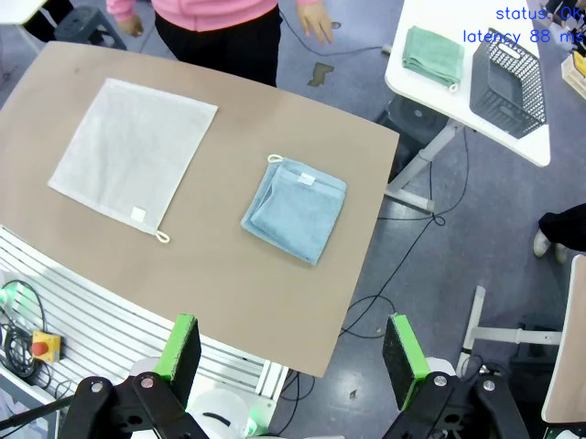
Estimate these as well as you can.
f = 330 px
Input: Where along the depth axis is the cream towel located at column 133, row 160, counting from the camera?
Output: roughly 713 millimeters
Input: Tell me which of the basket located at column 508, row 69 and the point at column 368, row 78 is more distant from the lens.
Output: the point at column 368, row 78
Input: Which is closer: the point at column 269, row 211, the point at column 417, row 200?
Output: the point at column 269, row 211
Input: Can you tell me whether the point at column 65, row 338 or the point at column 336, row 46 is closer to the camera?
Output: the point at column 65, row 338
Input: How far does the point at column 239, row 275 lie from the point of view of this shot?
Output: roughly 673 millimeters
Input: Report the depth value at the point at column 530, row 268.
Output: roughly 1668 millimeters
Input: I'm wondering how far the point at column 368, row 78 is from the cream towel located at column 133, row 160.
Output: roughly 1617 millimeters
